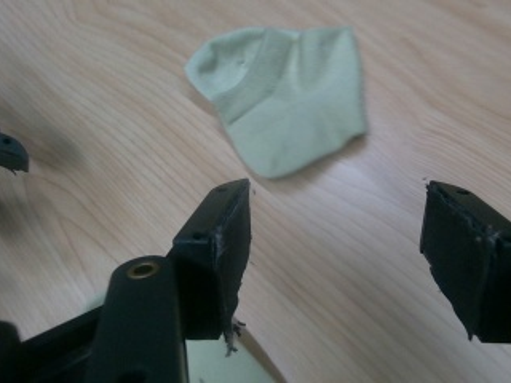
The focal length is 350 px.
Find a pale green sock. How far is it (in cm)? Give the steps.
Pixel: (277, 75)
Edge pixels: (222, 121), (357, 54)
Apparent size = √((357 - 222)² + (121 - 54)²) = 151 px
Real size ≈ 9.6 cm
Depth = focal length × real size / apparent size = 350 × 9.6 / 151 = 22.3 cm
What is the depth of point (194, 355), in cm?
16.1
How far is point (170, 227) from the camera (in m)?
0.19
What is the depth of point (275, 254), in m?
0.18
